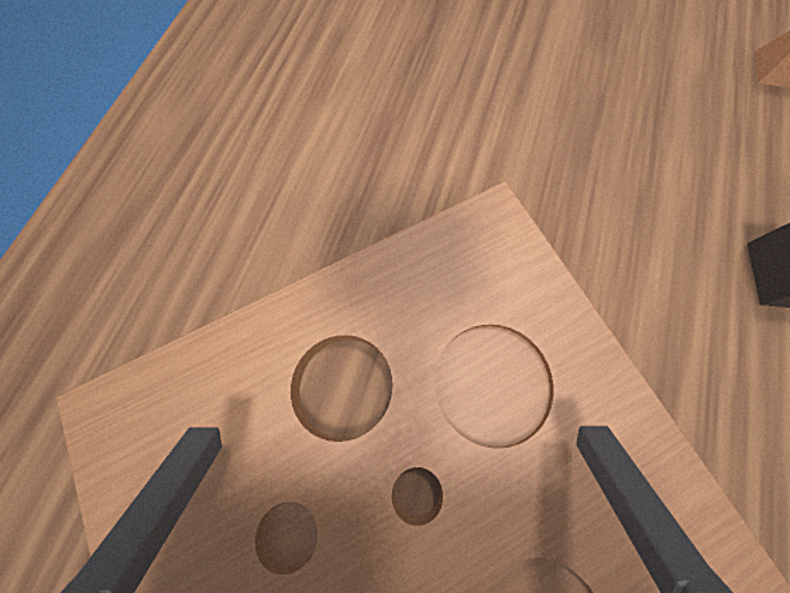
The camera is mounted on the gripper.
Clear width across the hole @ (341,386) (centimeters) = 3.8
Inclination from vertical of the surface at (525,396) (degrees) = 90
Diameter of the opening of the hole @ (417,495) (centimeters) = 1.7
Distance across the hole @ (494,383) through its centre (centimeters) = 4.4
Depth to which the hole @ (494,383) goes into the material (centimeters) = 0.4
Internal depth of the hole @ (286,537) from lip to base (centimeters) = 0.5
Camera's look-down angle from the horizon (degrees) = 75
